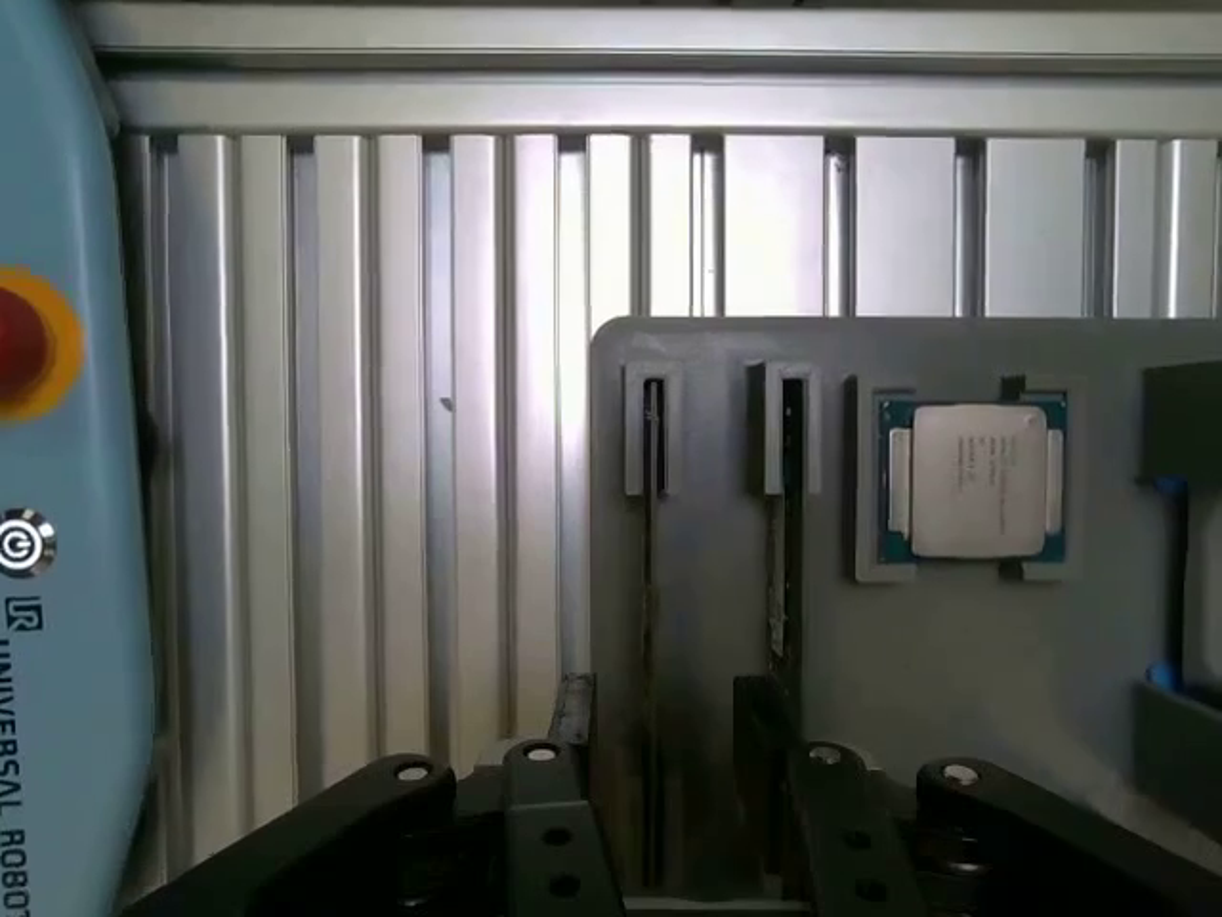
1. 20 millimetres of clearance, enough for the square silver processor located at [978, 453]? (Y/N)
N
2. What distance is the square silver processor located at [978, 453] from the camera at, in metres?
0.20 metres
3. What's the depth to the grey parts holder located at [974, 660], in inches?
9 inches
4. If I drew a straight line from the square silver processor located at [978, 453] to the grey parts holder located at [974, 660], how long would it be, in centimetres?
6 centimetres
